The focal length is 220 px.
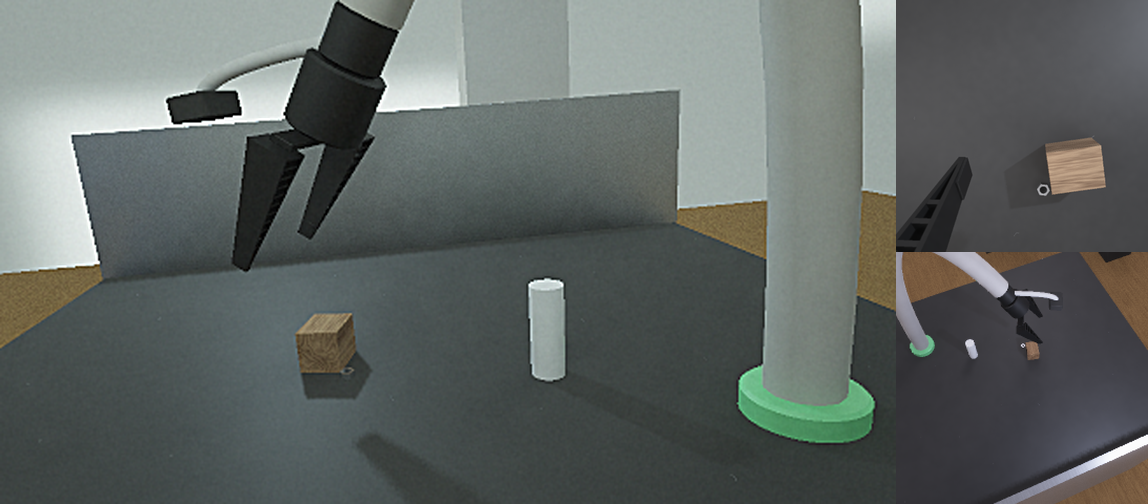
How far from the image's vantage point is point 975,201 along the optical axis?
26.8 cm

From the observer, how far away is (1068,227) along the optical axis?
263mm

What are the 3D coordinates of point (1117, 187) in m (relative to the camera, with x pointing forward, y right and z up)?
(0.251, 0.113, -0.073)

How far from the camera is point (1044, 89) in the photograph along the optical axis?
0.798 feet

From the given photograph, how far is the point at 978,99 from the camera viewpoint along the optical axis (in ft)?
0.826

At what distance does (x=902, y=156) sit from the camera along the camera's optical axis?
0.268 m

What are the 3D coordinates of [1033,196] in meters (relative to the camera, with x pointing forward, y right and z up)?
(0.261, 0.014, -0.083)

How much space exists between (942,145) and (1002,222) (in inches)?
4.58

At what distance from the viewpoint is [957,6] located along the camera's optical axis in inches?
9.45

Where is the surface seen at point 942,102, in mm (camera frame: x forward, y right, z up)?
(256, -90, 27)

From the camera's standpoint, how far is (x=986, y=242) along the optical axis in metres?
0.274

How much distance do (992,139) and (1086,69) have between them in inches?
5.20

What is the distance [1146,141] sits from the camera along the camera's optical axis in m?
0.241

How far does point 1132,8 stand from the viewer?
0.733ft

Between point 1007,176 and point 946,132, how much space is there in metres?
0.088
